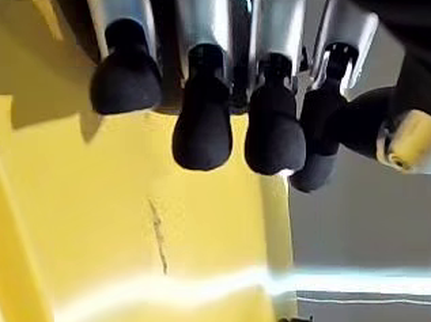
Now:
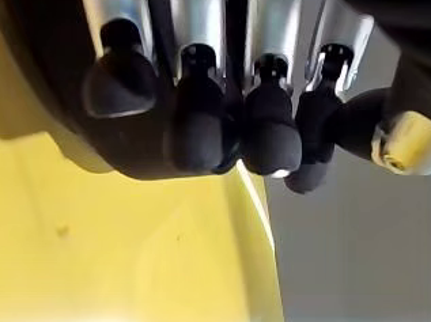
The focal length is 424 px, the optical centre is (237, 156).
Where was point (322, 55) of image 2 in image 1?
on the gripper
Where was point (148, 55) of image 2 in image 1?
on the gripper
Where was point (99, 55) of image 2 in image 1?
on the gripper
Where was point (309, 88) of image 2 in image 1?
on the gripper
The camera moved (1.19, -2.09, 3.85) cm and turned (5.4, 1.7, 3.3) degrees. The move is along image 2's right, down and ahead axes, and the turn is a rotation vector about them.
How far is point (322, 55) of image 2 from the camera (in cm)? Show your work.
Match in image 1: it moves with the camera, so can't triangulate
Depth by eye ≈ 13.3 cm
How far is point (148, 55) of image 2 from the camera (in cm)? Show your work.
Match in image 1: it moves with the camera, so can't triangulate
Depth by eye ≈ 11.6 cm
